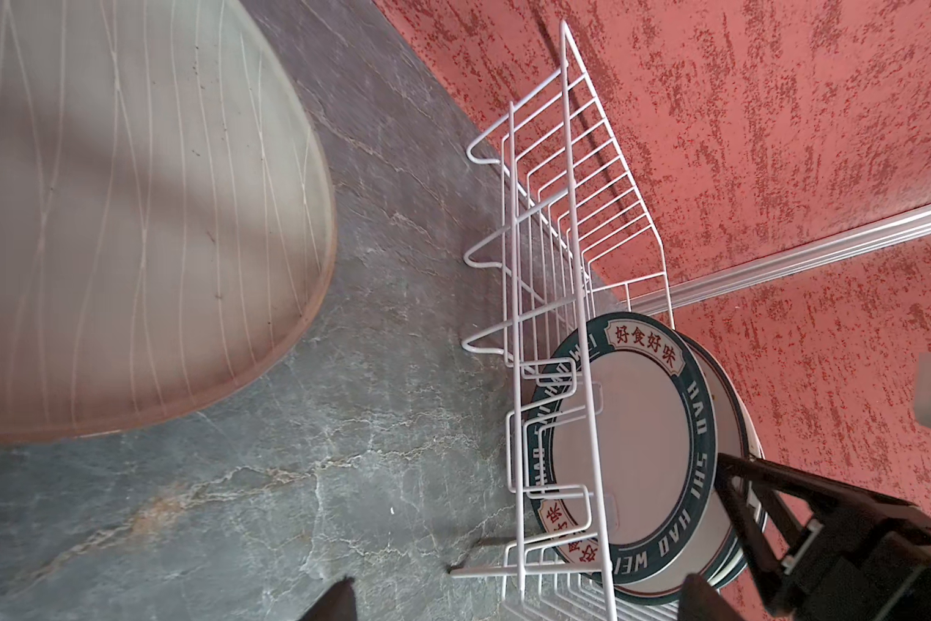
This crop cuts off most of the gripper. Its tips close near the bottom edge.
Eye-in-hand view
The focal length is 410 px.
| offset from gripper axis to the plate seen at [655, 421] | Right: 9 centimeters, down: 7 centimeters. |
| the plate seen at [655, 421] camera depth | 28 centimeters. |
